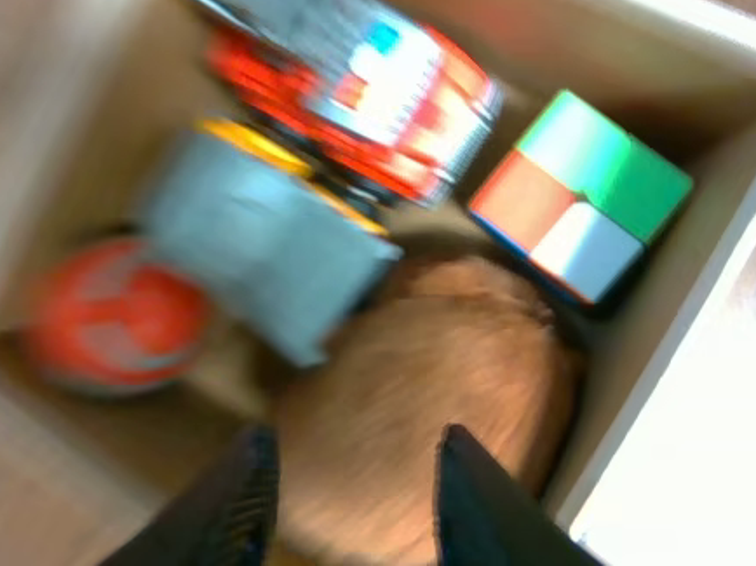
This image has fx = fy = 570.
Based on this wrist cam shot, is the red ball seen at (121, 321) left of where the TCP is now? yes
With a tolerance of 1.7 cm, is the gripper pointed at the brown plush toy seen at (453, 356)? no
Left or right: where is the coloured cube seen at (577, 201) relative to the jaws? Right for the coloured cube seen at (577, 201).
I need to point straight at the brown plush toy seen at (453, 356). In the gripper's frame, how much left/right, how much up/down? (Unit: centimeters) In the gripper's own frame, pointing the fingers straight at the brown plush toy seen at (453, 356) calls for a shift of 3.1 cm right and 2.6 cm down.
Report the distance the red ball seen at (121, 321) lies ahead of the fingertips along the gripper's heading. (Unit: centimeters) 8.6 cm in the pointing direction.
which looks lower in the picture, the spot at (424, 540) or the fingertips The spot at (424, 540) is lower in the picture.
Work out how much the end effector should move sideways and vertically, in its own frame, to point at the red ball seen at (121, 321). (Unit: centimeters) The sideways and vertical offset from the gripper's axis to the red ball seen at (121, 321) is 7.4 cm left and 3.0 cm down.
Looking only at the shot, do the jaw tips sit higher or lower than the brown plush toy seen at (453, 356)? In the shot, the jaw tips appear lower than the brown plush toy seen at (453, 356).
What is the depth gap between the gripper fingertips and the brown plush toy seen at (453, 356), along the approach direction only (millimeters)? The brown plush toy seen at (453, 356) is 62 mm ahead.
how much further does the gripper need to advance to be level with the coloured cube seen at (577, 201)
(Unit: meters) Roughly 0.102 m ahead of the tips.
